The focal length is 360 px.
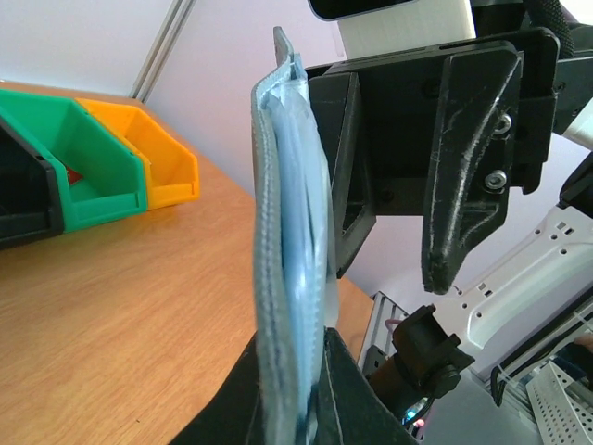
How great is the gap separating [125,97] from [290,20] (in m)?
0.410

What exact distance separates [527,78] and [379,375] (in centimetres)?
43.5

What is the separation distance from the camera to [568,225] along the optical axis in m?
0.386

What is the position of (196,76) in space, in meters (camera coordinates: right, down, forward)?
(-0.217, -0.322, 0.812)

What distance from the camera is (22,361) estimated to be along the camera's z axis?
0.926 feet

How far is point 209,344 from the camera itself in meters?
0.407

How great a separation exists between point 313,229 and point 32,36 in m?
0.732

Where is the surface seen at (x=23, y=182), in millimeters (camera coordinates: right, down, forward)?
(-273, -38, 363)

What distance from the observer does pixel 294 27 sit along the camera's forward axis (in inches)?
28.44

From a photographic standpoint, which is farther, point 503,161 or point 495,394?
point 495,394

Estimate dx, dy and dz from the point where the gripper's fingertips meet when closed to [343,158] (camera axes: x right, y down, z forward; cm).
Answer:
(1.5, -5.3, 2.1)

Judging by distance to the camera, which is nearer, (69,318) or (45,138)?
(69,318)

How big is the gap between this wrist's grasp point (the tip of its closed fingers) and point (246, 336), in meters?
0.376

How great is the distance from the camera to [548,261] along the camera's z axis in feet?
1.270

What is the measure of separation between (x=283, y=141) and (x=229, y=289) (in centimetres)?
43.6

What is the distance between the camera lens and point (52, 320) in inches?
12.64

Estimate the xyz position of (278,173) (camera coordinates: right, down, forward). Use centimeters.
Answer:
(-0.4, -1.1, 8.5)

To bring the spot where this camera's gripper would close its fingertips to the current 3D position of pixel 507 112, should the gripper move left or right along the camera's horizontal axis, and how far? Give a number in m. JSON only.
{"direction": "right", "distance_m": 0.066}

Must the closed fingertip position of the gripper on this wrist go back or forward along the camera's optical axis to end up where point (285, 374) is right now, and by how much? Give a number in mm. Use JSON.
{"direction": "back", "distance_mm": 27}

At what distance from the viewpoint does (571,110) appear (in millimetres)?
215

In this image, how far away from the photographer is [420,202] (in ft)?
0.526

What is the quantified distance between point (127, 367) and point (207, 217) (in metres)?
0.319

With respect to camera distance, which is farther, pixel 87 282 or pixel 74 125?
pixel 74 125

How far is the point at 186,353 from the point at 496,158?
35.1 centimetres

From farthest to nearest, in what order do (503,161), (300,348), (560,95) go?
(560,95) > (503,161) > (300,348)

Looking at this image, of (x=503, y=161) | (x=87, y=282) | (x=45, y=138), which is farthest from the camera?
(x=45, y=138)

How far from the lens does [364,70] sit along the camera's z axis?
0.138 m
